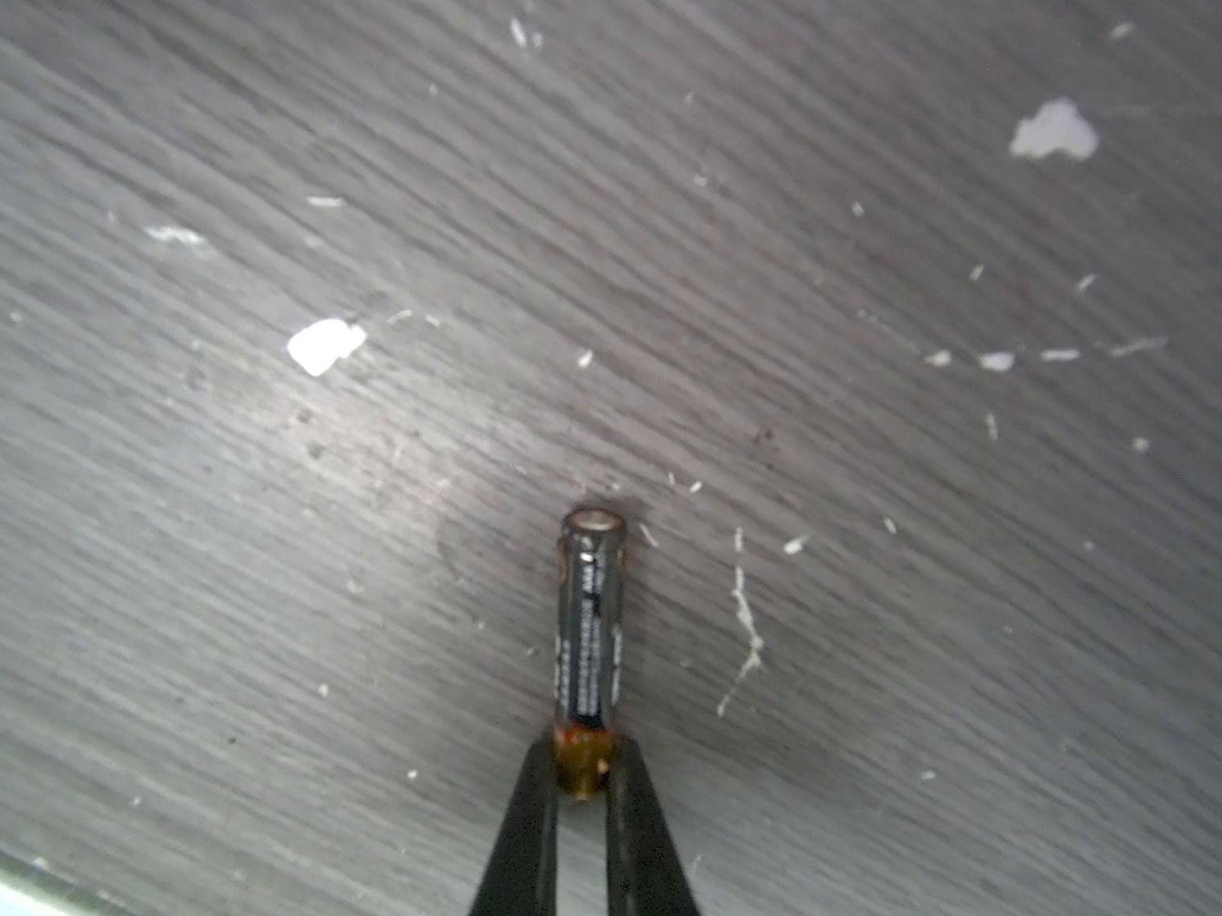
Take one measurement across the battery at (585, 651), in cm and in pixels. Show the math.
Actual size ≈ 1.0 cm
Opposite edges: (556, 651), (621, 653)
Apparent size = √((621 - 556)² + (653 - 651)²) = 65 px
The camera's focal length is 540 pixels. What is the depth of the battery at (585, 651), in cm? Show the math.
Distance = focal length × actual size / apparent size = 540 × 1.0 / 65 = 8.3 cm
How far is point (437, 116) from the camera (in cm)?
7.4
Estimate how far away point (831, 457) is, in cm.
8.3
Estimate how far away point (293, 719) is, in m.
0.096
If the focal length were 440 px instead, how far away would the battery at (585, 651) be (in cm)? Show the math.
Distance = focal length × actual size / apparent size = 440 × 1.0 / 65 = 6.8 cm
